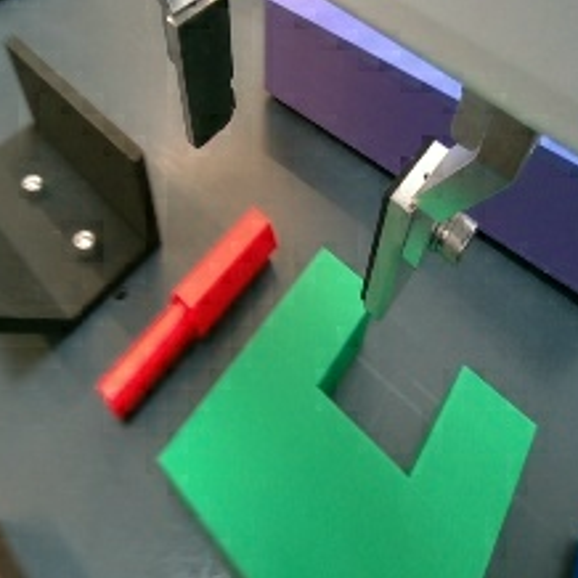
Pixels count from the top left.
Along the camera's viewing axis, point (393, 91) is 0.230 meters out.
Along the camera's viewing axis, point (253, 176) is 0.255 meters out.
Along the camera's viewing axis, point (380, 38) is 0.233 meters out.
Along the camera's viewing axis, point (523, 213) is 0.218 meters out.
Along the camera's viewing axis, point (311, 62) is 0.254 meters out.
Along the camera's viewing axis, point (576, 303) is 0.225 meters out.
